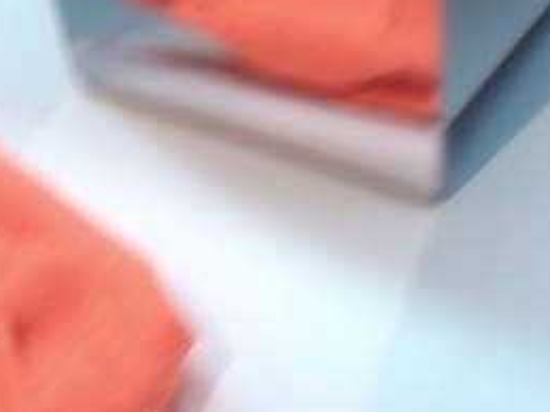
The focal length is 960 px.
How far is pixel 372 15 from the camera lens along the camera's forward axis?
0.34 m

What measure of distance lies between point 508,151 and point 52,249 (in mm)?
177

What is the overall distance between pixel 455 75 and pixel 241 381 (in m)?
0.14

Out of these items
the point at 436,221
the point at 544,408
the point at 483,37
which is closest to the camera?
the point at 544,408

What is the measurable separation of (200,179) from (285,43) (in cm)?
7.8

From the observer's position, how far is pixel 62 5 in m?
0.43

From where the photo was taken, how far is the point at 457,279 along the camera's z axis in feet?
1.12

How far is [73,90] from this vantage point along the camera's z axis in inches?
18.57

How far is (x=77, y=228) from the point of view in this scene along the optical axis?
34.8 cm

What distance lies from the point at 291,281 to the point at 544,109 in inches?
4.84

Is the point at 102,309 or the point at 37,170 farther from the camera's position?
the point at 37,170

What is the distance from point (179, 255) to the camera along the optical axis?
0.38 m

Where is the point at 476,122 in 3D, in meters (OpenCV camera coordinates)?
(0.081, -0.034, 0.390)

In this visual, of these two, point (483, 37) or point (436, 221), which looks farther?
point (483, 37)

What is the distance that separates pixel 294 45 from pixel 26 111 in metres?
0.17

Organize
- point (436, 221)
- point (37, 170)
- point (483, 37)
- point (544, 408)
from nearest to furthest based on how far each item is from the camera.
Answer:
1. point (544, 408)
2. point (436, 221)
3. point (483, 37)
4. point (37, 170)

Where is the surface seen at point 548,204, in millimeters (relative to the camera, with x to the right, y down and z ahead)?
(100, 0, 354)

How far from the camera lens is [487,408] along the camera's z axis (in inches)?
12.01

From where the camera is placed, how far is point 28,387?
31.9 centimetres

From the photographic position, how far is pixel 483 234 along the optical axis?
35.2 cm

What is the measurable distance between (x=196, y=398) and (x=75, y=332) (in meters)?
0.05

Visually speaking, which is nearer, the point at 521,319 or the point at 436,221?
the point at 521,319

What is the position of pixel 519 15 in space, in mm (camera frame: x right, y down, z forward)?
(102, -79, 410)
